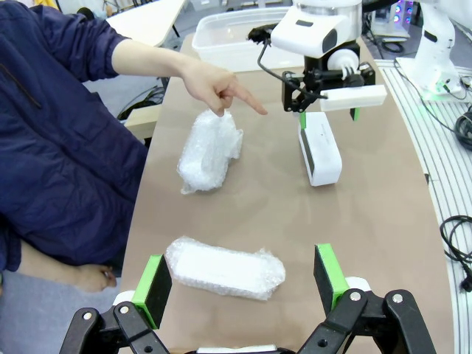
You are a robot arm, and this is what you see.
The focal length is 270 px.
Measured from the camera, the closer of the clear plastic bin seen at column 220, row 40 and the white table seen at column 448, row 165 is the white table.
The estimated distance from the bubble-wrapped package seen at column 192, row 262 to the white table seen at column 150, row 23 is 108.1 centimeters.
